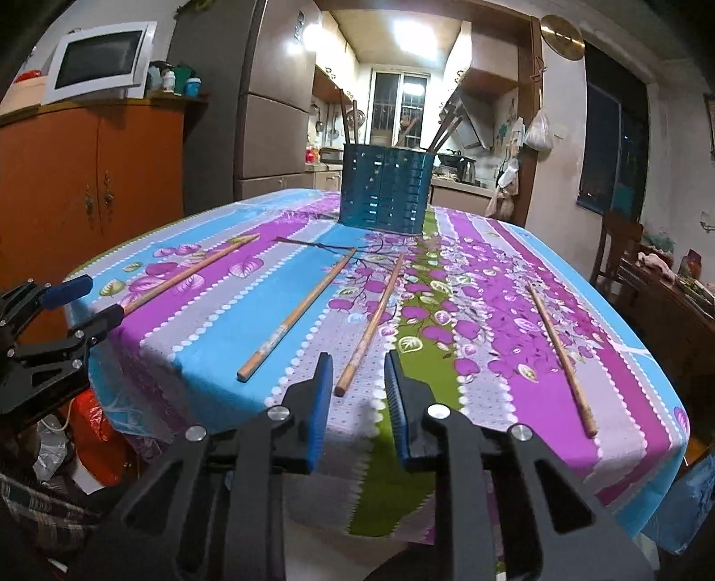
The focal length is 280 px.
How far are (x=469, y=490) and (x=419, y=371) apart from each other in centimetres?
11.7

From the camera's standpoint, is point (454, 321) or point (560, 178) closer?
point (454, 321)

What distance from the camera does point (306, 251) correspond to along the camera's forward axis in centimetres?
32.9

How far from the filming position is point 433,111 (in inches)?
116.69

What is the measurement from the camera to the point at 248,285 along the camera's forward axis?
9.53 inches

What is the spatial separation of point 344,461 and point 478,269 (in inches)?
11.69

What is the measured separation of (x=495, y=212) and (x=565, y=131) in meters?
0.759

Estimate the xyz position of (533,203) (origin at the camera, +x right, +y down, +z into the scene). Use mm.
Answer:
(1026, -545, 1317)

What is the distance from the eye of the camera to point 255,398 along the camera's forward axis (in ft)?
0.435

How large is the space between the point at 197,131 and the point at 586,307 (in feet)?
4.383

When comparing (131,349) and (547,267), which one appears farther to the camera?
(547,267)

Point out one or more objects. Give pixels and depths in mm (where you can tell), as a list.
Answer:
- cluttered side table (679, 286)
- wooden chair (617, 250)
- blue perforated holder (387, 190): 410 mm
- flowered tablecloth (492, 268): 348 mm

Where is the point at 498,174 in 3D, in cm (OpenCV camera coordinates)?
(110.2, -96.4, 182.7)

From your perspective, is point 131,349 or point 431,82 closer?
point 131,349

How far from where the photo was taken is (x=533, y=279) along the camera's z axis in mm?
331

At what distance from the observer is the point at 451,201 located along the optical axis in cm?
168.7

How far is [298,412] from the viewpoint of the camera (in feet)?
0.269

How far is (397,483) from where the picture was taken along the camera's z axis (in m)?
0.122
